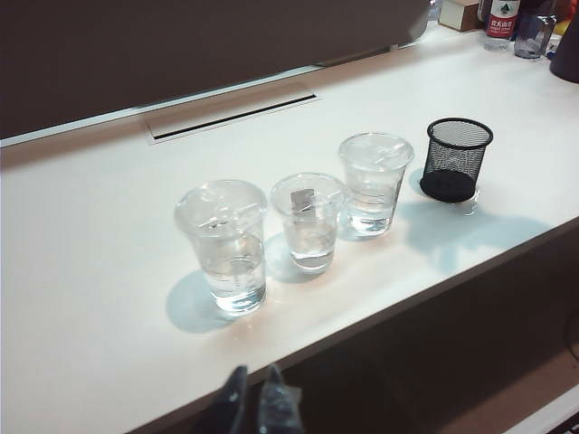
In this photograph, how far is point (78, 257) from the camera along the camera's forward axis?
0.588 meters

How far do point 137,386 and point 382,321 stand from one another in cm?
28.5

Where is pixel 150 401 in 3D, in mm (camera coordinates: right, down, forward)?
(-150, 188, 422)

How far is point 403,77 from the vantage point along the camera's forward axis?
3.301 feet

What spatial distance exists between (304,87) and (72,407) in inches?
31.66

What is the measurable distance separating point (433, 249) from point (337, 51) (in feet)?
2.246

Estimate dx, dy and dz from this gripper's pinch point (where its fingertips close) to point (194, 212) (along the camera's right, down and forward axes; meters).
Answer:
(-0.095, -0.044, 0.325)

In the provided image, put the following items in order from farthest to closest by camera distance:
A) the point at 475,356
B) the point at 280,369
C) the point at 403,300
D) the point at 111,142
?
1. the point at 475,356
2. the point at 111,142
3. the point at 403,300
4. the point at 280,369

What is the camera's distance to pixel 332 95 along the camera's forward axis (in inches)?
37.52

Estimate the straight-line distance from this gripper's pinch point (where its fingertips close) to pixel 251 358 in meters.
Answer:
0.379

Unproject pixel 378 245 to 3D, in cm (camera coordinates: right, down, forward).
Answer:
(11.4, 3.8, 57.4)

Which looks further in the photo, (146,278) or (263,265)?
(146,278)

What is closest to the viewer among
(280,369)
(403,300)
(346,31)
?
(280,369)

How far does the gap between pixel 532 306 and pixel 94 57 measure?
1.410 m

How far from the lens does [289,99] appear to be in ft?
3.107

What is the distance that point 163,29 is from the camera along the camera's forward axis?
834mm

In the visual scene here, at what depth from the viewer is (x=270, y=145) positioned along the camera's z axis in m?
0.797

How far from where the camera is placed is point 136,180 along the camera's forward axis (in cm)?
72.7

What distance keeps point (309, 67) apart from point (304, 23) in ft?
0.439

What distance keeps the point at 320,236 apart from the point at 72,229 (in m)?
0.404

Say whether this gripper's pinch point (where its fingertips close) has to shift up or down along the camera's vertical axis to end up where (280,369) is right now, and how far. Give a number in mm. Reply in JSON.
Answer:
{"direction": "down", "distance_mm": 130}

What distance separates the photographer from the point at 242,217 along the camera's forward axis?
41.2 cm

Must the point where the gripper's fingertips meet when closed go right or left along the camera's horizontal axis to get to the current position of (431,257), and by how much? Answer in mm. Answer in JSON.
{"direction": "right", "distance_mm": 190}

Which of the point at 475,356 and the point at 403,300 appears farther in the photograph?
the point at 475,356

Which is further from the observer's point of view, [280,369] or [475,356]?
[475,356]

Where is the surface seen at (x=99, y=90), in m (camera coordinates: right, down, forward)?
(-0.409, -0.264, 0.856)

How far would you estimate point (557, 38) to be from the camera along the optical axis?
107.7 cm
